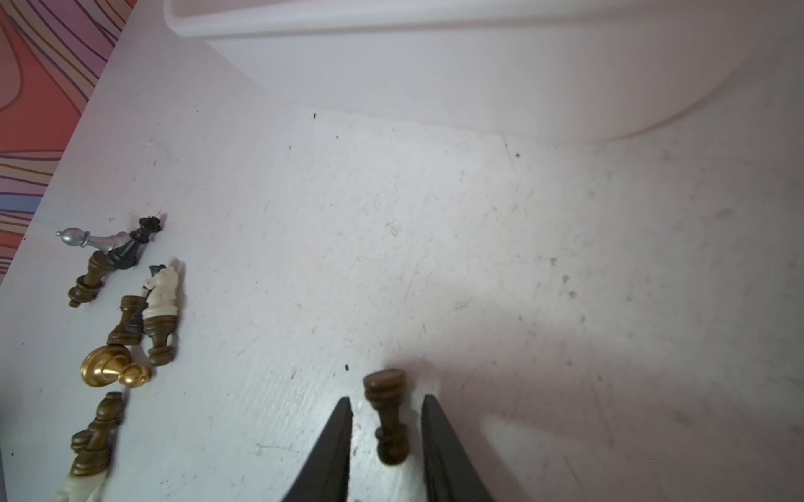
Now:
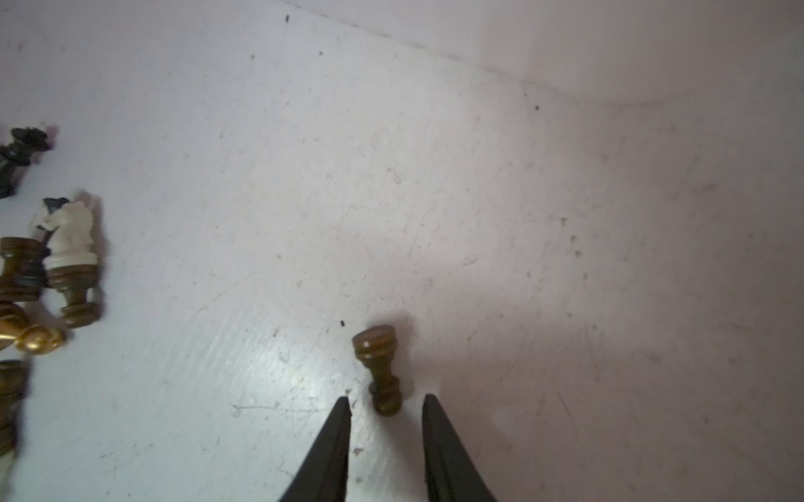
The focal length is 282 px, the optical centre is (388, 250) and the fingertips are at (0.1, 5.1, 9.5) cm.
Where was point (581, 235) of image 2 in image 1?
[574, 274]
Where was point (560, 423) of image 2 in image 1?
[569, 494]
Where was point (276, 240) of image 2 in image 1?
[298, 291]
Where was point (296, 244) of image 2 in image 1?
[312, 294]
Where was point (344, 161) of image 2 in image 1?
[352, 220]
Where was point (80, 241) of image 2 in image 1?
[167, 297]
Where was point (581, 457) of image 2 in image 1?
out of view
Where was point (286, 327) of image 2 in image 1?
[301, 370]
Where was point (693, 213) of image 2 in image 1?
[704, 242]
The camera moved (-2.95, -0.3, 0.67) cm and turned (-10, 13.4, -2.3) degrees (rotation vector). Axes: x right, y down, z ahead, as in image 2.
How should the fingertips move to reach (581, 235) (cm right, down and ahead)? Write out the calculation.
Same point in image 1: (574, 274)
Lens distortion: small
Corrected for the turn = (574, 274) rotated by (10, -13.4, 2.3) degrees = (490, 230)
Parallax in x = 490 − 581 = -91 px
Pixels from centre = 490 − 388 = 102 px
Depth = (focal length × move right − pixels from centre × move ahead) / parallax = (282 × (-2.95) − 102 × 0.67) / (-91) = (-831.9 − 68.34) / (-91) = -900.24 / (-91) = 9.9 cm
Right of the camera = (x − centre x) × depth / focal length = (581 − 388) × 9.9 / 282 = 6.8 cm
Down from the camera = (y − centre y) × depth / focal length = (235 − 250) × 9.9 / 282 = -0.5 cm
From the fingertips = (right, down, depth) − fingertips = (6.8, -0.5, 9.9) − (0.1, 5.1, 9.5) = (6.7, -5.6, 0.4) cm
Between the fingers? no
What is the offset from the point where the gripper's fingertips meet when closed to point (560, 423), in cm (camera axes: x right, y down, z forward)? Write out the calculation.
Same point in image 1: (569, 494)
Lens distortion: small
Corrected for the turn = (569, 494) rotated by (10, -13.4, 2.3) degrees = (466, 405)
Parallax in x = 466 − 560 = -94 px
Pixels from centre = 466 − 388 = 78 px
Depth = (focal length × move right − pixels from centre × move ahead) / parallax = (282 × (-2.95) − 78 × 0.67) / (-94) = (-831.9 − 52.26) / (-94) = -884.16 / (-94) = 9.4 cm
Right of the camera ≈ 5.8 cm
Down from the camera ≈ 5.4 cm
From the fingertips = (right, down, depth) − fingertips = (5.8, 5.4, 9.4) − (0.1, 5.1, 9.5) = (5.7, 0.3, -0.1) cm
Between the fingers? no
